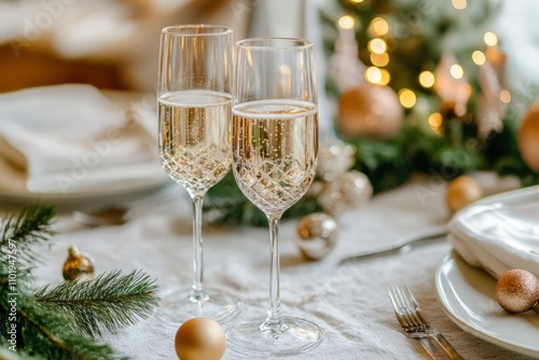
distance from the second champagne flute at (196, 143) to the silver ornament ball at (317, 235)?
17.7 centimeters
What is the distance between the champagne flute at (275, 167) and pixel (362, 279), measured point to point?
18.5 centimeters
Distance of the champagne flute at (275, 167) from the lens?
85.1 centimeters
Which has the larger depth value, the silver knife at (397, 247) or the christmas ornament at (370, 111)?
the christmas ornament
